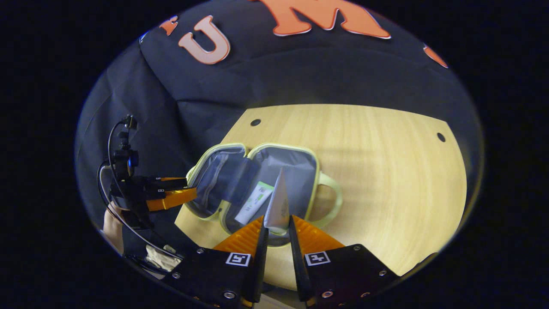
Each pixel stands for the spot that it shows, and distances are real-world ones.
the spot at pixel (179, 184) to the spot at pixel (368, 105) straight line ... 753 millimetres
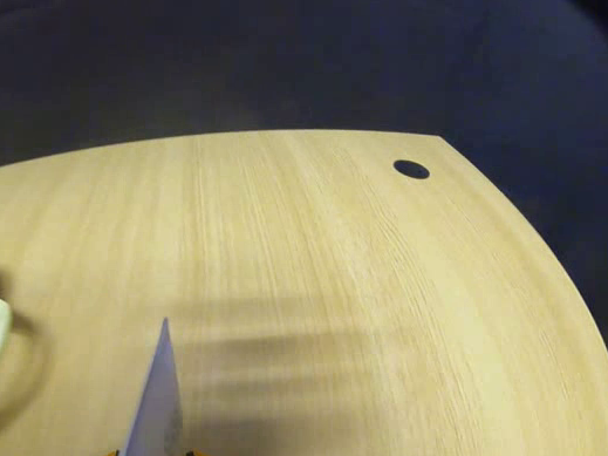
the spot at pixel (451, 373) to the spot at pixel (404, 259) straight line ... 149 millimetres
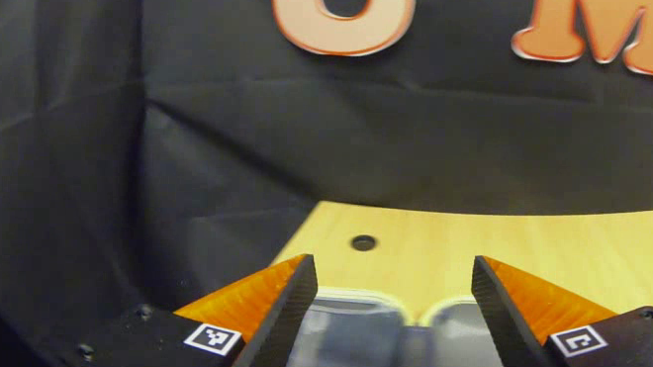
the spot at pixel (633, 157) to the spot at pixel (480, 228) straight line ... 368 millimetres
